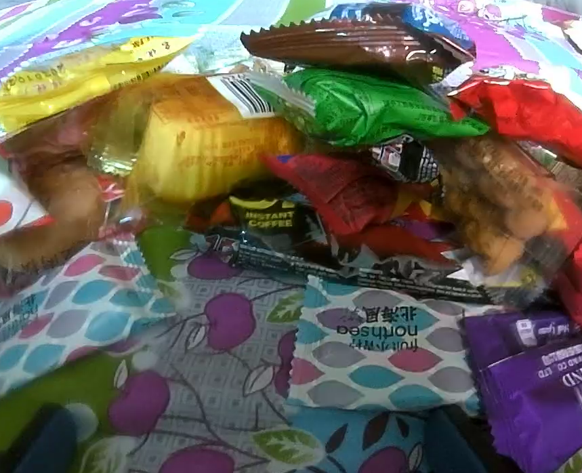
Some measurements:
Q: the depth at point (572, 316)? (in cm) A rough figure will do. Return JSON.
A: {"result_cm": 11}
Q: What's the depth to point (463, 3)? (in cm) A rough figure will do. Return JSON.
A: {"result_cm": 52}
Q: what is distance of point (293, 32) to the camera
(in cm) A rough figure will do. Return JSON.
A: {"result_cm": 13}
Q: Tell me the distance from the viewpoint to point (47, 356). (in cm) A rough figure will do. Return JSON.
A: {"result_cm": 11}
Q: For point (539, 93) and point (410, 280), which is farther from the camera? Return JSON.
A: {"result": "point (410, 280)"}
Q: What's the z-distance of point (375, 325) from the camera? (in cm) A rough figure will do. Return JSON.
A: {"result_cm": 12}
